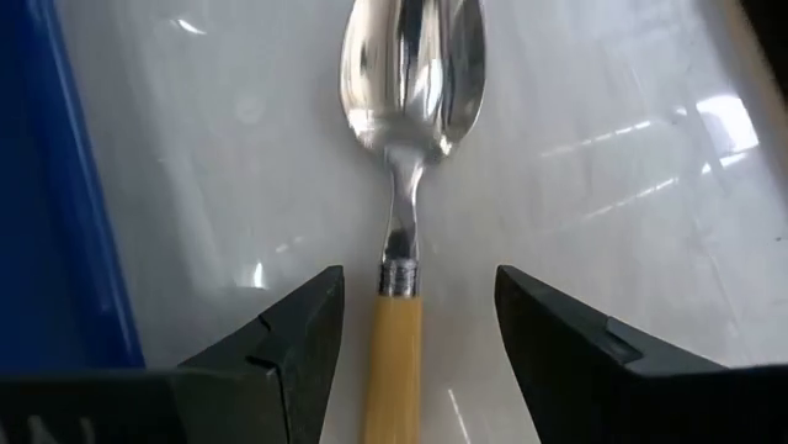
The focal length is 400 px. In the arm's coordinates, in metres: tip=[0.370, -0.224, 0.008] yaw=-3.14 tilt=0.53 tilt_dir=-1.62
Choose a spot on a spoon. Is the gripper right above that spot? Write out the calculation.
Spoon: at (400, 185)
Where the gripper would land: (427, 288)
Offset right in the image ≈ -0.008 m
Offset up in the image ≈ 0.030 m
Image right, in the arm's axes = (cos(yaw), sin(yaw)) = (cos(-3.14), sin(-3.14)) = (-1.000, -0.002)
Image up, in the arm's axes = (-sin(yaw), cos(yaw)) = (0.002, -1.000)
Move = offset right × image right + offset up × image up = -0.008 × (-1.000, -0.002) + 0.030 × (0.002, -1.000) = (0.008, -0.030) m
Goal = tip + move = (0.370, -0.224) + (0.008, -0.030) = (0.378, -0.254) m
Length of the move = √(0.008² + (-0.030)²) = 0.031 m
Lined up (within 0.02 m)? 0.031 ≥ 0.02, so no
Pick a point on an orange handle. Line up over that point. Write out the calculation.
Orange handle: at (394, 370)
Where the gripper would land: (427, 288)
Offset right in the image ≈ -0.010 m
Offset up in the image ≈ -0.023 m
Image right, in the arm's axes = (cos(yaw), sin(yaw)) = (cos(-3.14), sin(-3.14)) = (-1.000, -0.002)
Image up, in the arm's axes = (-sin(yaw), cos(yaw)) = (0.002, -1.000)
Move = offset right × image right + offset up × image up = -0.010 × (-1.000, -0.002) + (-0.023) × (0.002, -1.000) = (0.010, 0.023) m
Goal = tip + move = (0.370, -0.224) + (0.010, 0.023) = (0.380, -0.201) m
Length of the move = √(0.010² + 0.023²) = 0.025 m
Lined up already (within 0.02 m)? 0.025 ≥ 0.02, so no
